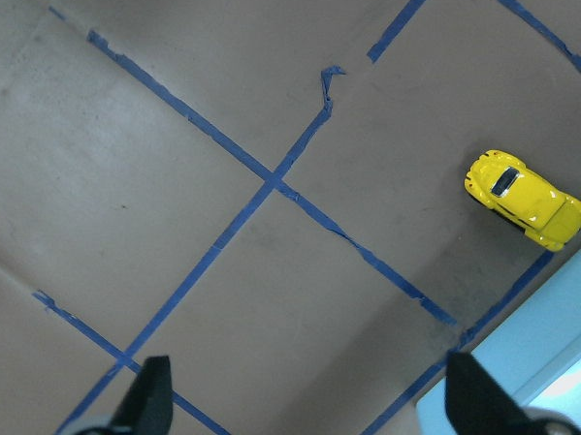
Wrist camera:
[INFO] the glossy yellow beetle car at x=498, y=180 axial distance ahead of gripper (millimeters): 215
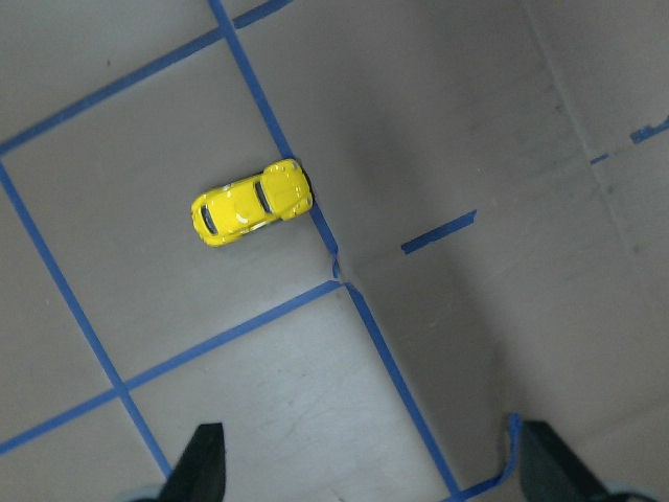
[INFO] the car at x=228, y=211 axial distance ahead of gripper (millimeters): 252
